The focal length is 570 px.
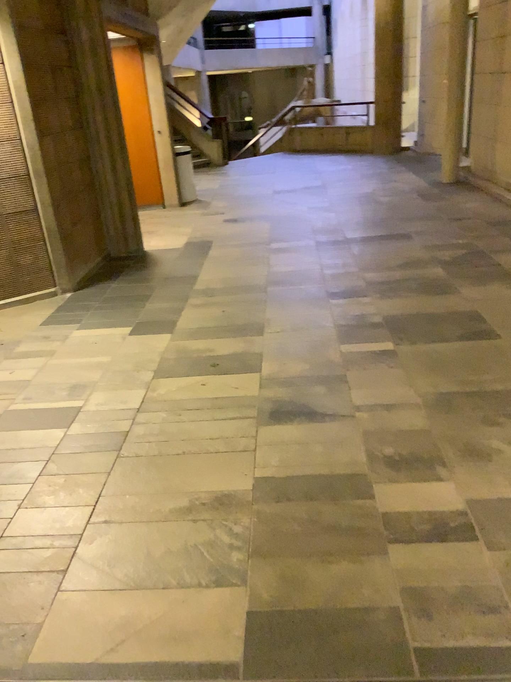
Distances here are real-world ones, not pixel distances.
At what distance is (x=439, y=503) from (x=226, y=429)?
0.98 metres

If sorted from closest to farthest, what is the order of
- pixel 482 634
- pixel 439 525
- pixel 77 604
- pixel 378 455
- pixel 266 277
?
pixel 482 634 → pixel 77 604 → pixel 439 525 → pixel 378 455 → pixel 266 277

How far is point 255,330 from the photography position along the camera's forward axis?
360cm

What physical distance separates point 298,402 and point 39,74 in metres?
3.26

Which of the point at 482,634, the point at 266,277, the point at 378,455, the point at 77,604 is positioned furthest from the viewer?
the point at 266,277

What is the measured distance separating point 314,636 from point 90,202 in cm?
424

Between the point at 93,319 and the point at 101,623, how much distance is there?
2627 millimetres

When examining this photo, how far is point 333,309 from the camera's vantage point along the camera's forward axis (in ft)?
12.5

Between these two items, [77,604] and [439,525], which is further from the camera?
[439,525]

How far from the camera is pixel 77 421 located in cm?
275

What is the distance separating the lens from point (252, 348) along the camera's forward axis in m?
3.35

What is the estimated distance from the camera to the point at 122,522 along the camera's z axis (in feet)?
6.76

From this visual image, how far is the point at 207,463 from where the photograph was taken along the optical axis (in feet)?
7.73

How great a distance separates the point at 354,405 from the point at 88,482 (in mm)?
1237

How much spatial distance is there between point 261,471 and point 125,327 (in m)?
1.89

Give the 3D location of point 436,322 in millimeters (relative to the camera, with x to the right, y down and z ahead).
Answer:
(1121, -69, 3486)

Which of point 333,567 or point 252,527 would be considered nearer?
point 333,567

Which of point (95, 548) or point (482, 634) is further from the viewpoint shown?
point (95, 548)

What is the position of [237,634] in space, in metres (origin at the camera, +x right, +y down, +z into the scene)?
(-0.05, 0.85, 1.60)

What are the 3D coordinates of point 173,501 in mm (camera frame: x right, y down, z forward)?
(-309, 634, 2150)

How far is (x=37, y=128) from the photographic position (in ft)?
13.8

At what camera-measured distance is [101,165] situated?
497 cm

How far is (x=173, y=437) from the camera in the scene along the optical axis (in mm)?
2557
